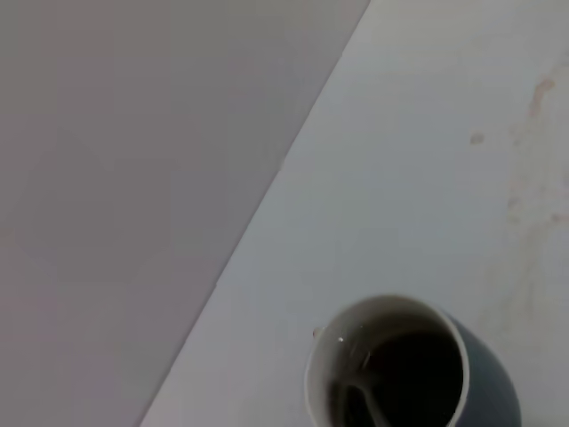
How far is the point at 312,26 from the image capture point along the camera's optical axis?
1.674 ft

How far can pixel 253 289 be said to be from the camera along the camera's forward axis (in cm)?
44.2

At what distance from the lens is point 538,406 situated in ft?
0.95

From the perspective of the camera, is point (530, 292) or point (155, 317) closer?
point (530, 292)

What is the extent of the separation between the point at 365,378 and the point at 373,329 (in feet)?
0.10

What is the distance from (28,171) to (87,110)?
5.5 cm

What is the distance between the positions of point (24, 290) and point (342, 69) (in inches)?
13.69

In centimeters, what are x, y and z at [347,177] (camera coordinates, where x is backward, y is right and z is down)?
(-45.1, 5.7, -3.2)

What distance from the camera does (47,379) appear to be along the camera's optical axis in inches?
14.30

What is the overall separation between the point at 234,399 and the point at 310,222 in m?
0.15

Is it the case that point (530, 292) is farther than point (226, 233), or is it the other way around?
point (226, 233)

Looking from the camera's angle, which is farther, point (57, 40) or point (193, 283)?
point (193, 283)

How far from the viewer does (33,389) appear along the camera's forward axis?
357 millimetres

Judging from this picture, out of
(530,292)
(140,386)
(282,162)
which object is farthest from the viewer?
(282,162)

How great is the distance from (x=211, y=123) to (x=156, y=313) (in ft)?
0.52

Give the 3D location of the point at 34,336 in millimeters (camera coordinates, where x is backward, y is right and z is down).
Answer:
(-351, -157, 78)

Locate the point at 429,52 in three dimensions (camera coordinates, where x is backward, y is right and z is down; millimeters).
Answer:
(-478, 132, -144)

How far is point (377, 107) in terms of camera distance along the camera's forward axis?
1.562 feet

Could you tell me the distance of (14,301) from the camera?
33.7 cm

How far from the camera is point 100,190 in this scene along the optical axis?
0.37 m

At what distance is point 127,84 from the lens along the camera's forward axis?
373mm

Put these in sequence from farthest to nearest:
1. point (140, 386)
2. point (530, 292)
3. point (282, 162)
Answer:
point (282, 162)
point (140, 386)
point (530, 292)

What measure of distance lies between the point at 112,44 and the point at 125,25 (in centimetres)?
1.7
